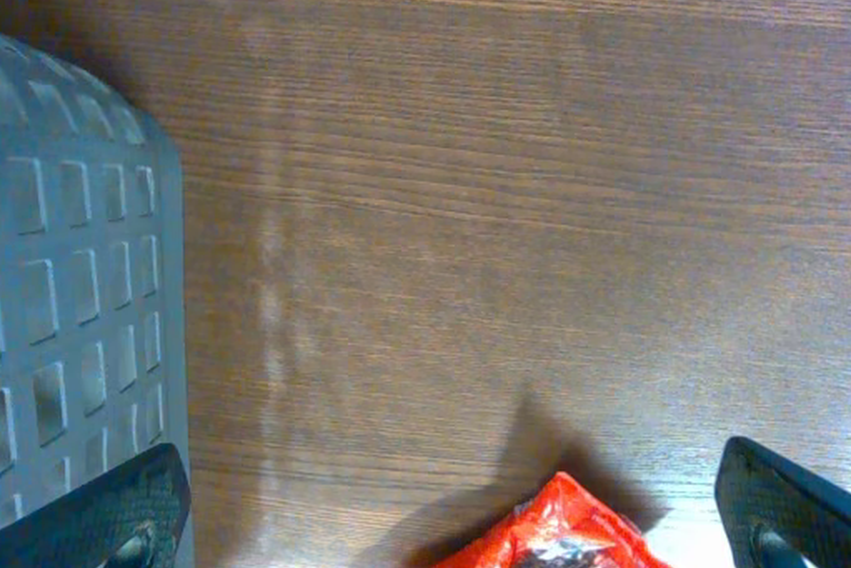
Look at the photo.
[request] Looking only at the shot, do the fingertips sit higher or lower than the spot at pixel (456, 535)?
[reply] higher
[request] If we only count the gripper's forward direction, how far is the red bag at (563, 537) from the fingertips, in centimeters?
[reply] 11.9 cm
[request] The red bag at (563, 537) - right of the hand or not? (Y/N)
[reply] Y
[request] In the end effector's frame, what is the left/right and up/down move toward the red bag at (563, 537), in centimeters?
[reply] right 5.5 cm, down 16.8 cm
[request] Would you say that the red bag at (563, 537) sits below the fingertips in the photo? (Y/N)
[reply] Y
